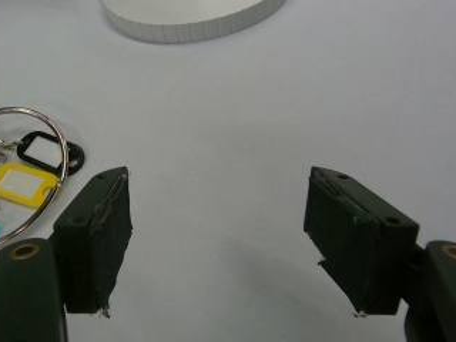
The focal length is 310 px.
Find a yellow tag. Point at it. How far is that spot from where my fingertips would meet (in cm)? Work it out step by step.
Where the fingertips would meet: pixel (216, 188), depth ≈ 11.2 cm
Yellow tag: pixel (22, 183), depth ≈ 17.9 cm
Forward = object depth − fingertip depth = 17.9 − 11.2 = 6.7 cm
Right of the fingertips ≈ -10.8 cm
Down from the fingertips ≈ 0.1 cm
Total distance = √(forward² + right² + down²) = √(6.7² + (-10.8)² + 0.1²) = 12.7 cm
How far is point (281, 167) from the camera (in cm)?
16.3
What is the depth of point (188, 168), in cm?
17.1
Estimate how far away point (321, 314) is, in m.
0.124
